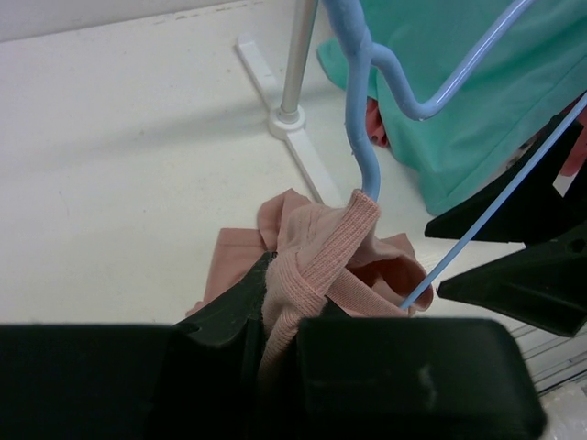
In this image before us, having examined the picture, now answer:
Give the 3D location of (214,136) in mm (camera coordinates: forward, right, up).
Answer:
(555, -127, 138)

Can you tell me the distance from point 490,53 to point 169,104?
1.505ft

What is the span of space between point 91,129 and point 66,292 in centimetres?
24.9

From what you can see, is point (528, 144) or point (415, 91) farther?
point (415, 91)

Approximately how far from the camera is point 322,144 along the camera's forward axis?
565mm

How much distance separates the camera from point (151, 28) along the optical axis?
624 millimetres

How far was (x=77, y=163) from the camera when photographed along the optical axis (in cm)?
52.0

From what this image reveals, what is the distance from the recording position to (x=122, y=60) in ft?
1.95

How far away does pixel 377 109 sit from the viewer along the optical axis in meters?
0.57

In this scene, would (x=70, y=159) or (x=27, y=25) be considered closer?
(x=70, y=159)

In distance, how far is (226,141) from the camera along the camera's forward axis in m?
0.55

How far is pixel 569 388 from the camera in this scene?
0.45 metres

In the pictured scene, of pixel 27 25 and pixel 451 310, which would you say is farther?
pixel 27 25

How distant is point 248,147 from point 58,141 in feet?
0.93

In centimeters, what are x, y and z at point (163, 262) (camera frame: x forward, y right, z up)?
(47.7, -17.7, -5.1)

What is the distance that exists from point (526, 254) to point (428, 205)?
33.6cm

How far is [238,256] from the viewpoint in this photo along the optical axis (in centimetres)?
48.6
